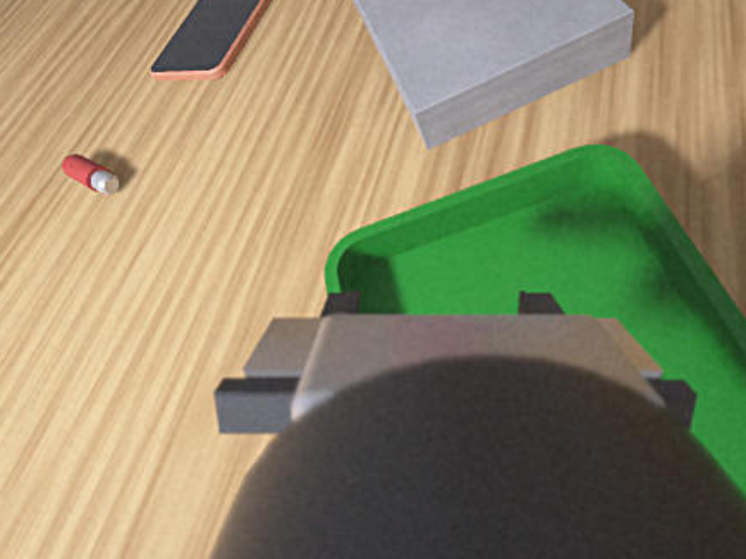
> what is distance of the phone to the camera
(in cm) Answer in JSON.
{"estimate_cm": 37.7}
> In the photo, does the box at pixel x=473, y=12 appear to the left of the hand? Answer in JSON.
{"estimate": false}
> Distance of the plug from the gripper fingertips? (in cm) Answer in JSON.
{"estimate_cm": 27.5}
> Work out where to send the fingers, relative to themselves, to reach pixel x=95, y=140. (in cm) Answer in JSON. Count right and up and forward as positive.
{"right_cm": -23.6, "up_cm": 2.4, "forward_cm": 23.2}
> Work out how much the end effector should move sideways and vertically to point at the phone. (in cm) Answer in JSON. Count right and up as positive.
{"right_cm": -15.0, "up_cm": 11.3}
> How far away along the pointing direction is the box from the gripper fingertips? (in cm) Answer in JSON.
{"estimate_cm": 15.7}
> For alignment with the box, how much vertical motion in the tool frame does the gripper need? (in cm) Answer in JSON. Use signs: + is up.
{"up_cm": 9.8}
